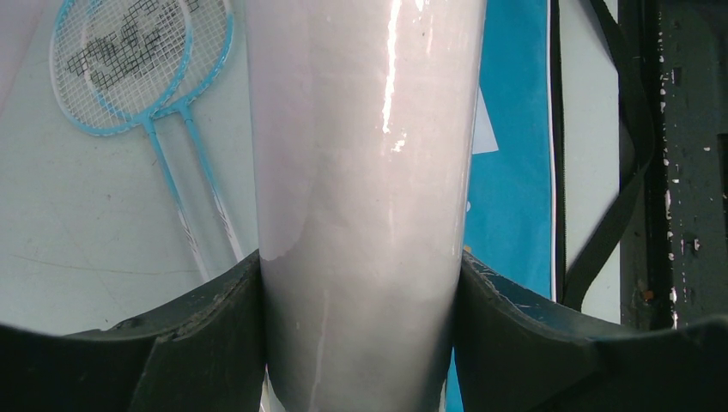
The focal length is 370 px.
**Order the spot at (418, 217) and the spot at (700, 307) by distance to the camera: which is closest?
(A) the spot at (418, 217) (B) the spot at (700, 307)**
A

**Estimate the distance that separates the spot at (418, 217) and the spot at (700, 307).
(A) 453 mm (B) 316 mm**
B

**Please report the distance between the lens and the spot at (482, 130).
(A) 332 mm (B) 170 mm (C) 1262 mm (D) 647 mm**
A

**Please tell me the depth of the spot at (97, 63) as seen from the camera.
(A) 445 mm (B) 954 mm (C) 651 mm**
A

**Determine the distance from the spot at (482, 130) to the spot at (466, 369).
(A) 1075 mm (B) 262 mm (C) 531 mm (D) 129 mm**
B

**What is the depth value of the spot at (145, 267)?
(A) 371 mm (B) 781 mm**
A

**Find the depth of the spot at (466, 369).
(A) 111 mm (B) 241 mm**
A

